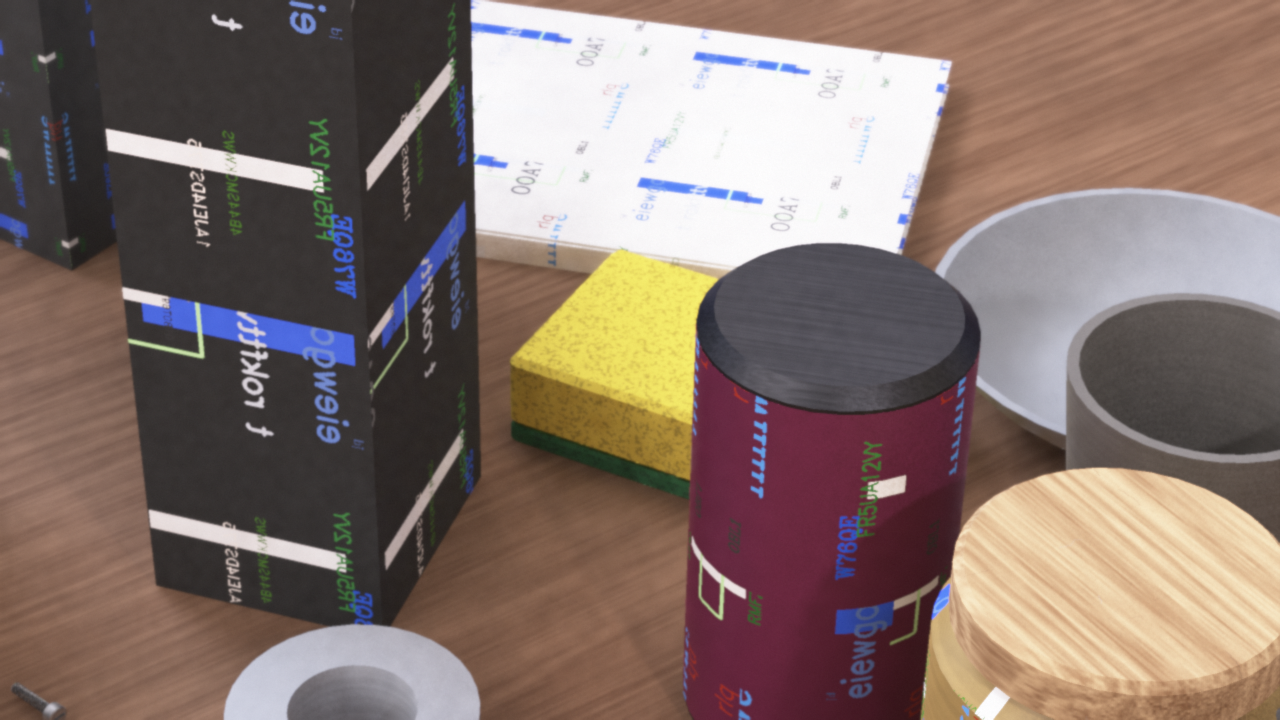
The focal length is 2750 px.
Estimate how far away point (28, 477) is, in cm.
77.4
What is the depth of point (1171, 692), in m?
0.538
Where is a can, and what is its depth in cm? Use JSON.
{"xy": [824, 482], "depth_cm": 62.2}
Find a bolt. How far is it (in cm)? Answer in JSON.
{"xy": [39, 703], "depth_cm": 69.4}
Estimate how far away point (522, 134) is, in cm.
91.0
